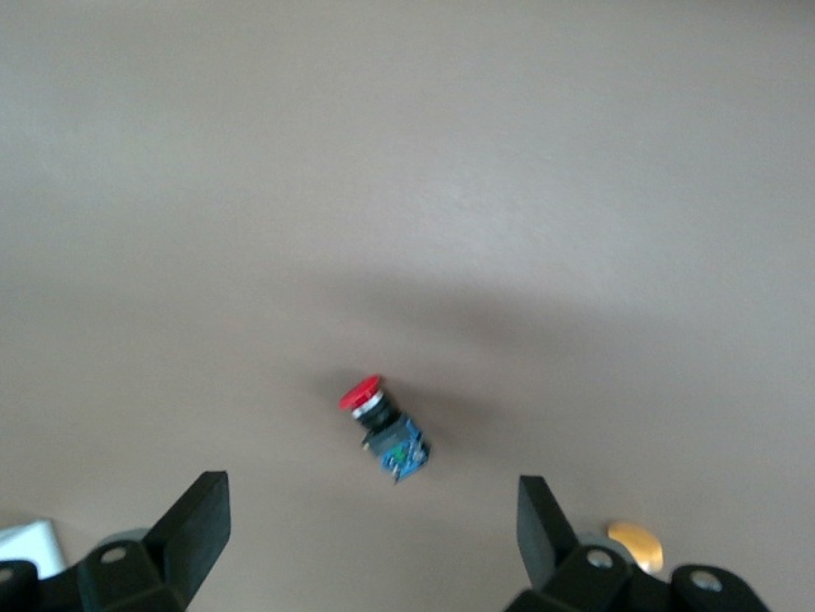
Forward gap along the approach axis between gripper tips and the red cap? Answer: Approx. 21.5 centimetres
Could you tell me how far to the left or right the red cap is from the fingers? Answer: Left 2.1 centimetres
